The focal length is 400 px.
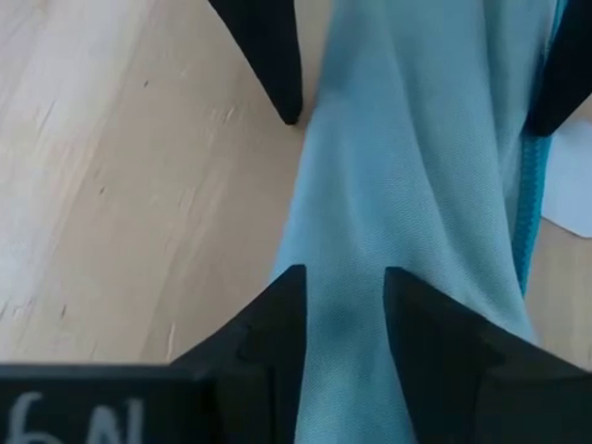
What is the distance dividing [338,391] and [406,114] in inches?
3.66

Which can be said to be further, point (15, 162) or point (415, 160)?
point (15, 162)

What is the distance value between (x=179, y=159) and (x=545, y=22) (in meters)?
0.143

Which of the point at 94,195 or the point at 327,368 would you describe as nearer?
the point at 327,368

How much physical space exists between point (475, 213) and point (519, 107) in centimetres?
4.2

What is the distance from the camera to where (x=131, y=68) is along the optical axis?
17.2 centimetres

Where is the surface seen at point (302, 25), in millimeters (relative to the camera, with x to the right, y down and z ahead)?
(3, -80, 163)

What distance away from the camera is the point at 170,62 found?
0.170m

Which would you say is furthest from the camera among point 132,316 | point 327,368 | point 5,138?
point 5,138

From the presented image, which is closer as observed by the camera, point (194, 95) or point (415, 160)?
point (415, 160)

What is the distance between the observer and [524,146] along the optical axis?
0.446 ft

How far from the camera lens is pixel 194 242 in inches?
5.88

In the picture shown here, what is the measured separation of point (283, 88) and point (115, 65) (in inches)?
3.41

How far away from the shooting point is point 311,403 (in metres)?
0.122

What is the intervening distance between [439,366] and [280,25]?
0.100 meters

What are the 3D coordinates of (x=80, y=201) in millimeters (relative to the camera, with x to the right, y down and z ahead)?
(-86, -8, 160)

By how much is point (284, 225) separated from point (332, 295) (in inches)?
1.26

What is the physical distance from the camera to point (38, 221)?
0.529ft

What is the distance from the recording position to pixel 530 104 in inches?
5.35

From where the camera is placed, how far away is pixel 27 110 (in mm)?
175

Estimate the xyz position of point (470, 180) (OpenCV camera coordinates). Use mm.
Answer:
(56, -13, 129)

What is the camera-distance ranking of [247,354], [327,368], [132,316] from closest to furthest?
[247,354], [327,368], [132,316]

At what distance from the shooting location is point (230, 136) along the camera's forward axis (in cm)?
15.7
